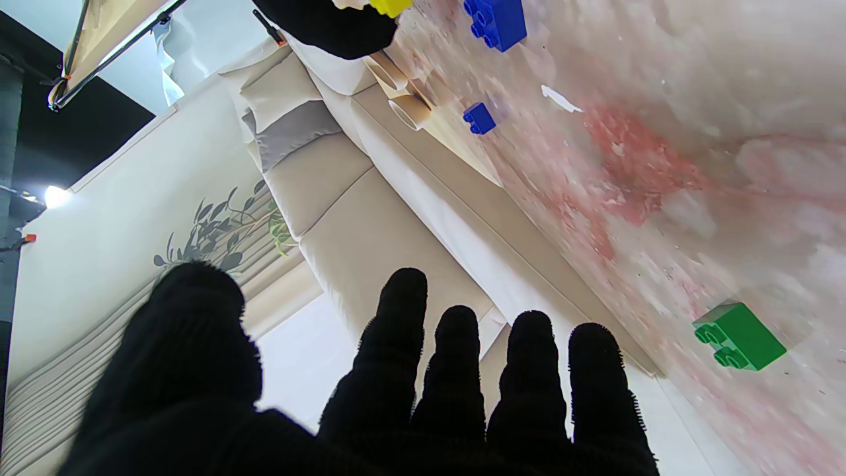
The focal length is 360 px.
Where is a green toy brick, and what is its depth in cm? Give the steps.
Position in the image: (747, 348)
Edge pixels: (715, 359), (758, 320)
Span in pixels = √((758 − 715)² + (359 − 320)²) = 58 px
Physical span ≈ 3.4 cm
Depth = focal length × physical span / span in pixels = 360 × 3.4 / 58 = 21.1 cm
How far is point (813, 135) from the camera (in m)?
0.110
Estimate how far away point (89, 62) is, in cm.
127.0
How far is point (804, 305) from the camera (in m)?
0.159
